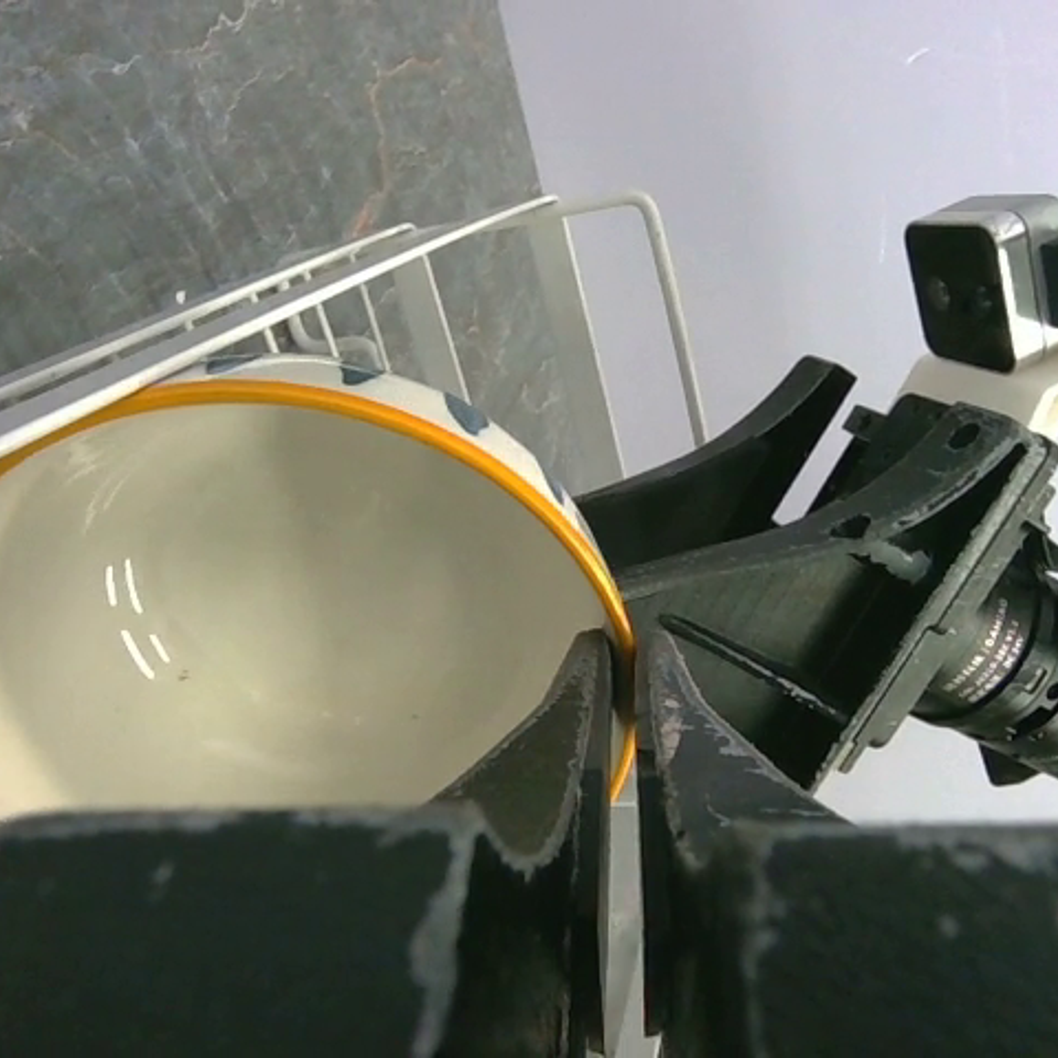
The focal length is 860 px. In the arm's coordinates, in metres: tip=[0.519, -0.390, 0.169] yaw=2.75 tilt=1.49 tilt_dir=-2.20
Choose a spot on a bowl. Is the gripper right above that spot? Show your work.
Bowl: at (267, 585)
Where the gripper would land: (271, 676)
Gap right in the image ~ -0.011 m
Gap up in the image ~ 0.014 m
Image right, in the arm's axes = (cos(yaw), sin(yaw)) = (cos(2.75), sin(2.75)) = (-0.924, 0.382)
Image up, in the arm's axes = (-sin(yaw), cos(yaw)) = (-0.382, -0.924)
Move = gap right * image right + gap up * image up = -0.011 * (-0.924, 0.382) + 0.014 * (-0.382, -0.924) = (0.005, -0.017) m
New position = tip + move = (0.519, -0.390) + (0.005, -0.017) = (0.524, -0.407) m
Length of the move = sqrt(0.005**2 + (-0.017)**2) = 0.018 m
Lined up (within 0.02 m)? 0.018 < 0.02, so yes
